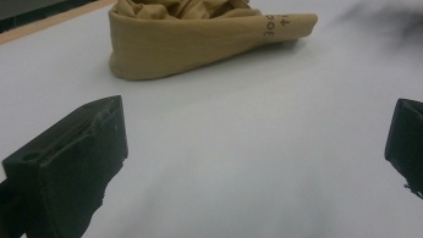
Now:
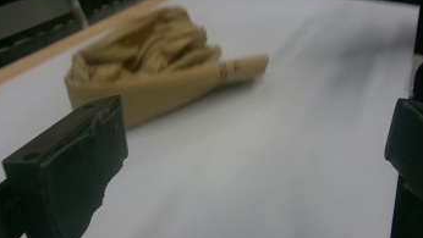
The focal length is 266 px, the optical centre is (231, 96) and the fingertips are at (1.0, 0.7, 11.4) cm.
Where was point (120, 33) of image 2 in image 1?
out of view
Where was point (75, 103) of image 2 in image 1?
[116, 42]
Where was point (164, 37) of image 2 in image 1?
out of view
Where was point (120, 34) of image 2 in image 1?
out of view
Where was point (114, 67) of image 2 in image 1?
[160, 6]
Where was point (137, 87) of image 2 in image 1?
[182, 26]
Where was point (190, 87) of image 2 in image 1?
[234, 36]
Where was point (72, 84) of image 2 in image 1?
[117, 17]
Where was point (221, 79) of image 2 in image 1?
[267, 31]
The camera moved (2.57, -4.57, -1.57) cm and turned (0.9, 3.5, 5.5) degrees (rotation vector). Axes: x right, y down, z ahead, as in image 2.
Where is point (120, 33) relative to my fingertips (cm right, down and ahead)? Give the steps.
In image 1: out of view, so can't triangulate
Depth by eye ≈ 29.7 cm
Right of the camera = (x − centre x) × depth ÷ focal length = (120 − 231) × 29.7 ÷ 266 = -12.4 cm
Down from the camera = (y − centre y) × depth ÷ focal length = (33 − 96) × 29.7 ÷ 266 = -7.0 cm
From the fingertips = (right, down, depth) − fingertips = (-12.4, -7.0, 29.7) − (1.0, 0.7, 11.4) = (-13.4, -7.7, 18.3) cm
Between the fingers? no
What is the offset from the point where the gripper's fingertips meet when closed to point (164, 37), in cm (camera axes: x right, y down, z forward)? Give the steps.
In image 1: out of view, so can't triangulate
Depth by eye ≈ 34.5 cm
Right of the camera = (x − centre x) × depth ÷ focal length = (164 − 231) × 34.5 ÷ 266 = -8.7 cm
Down from the camera = (y − centre y) × depth ÷ focal length = (37 − 96) × 34.5 ÷ 266 = -7.7 cm
From the fingertips = (right, down, depth) − fingertips = (-8.7, -7.7, 34.5) − (1.0, 0.7, 11.4) = (-9.7, -8.4, 23.1) cm
Between the fingers? no
